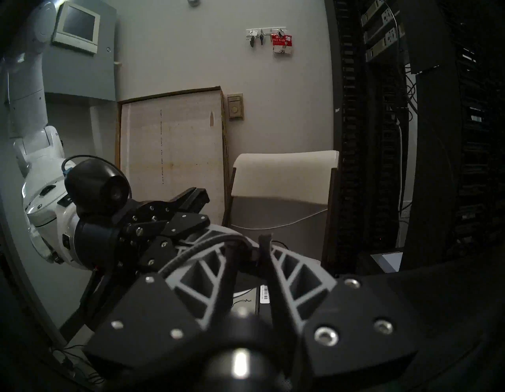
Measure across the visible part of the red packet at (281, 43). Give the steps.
Physical size ≈ 10.2 cm
Edge pixels: (272, 43), (292, 44)
Size in the image = sqrt((292 - 272)^2 + (44 - 43)^2) = 20 px
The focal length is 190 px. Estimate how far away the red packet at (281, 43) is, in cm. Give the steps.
Depth = focal length * physical size / size in the image = 190 * 10.2 / 20 = 96.9 cm
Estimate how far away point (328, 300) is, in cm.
6.3
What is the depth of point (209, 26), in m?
0.927
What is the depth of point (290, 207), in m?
1.154
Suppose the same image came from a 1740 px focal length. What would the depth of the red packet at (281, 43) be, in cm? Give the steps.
Depth = focal length * physical size / size in the image = 1740 * 10.2 / 20 = 887.4 cm
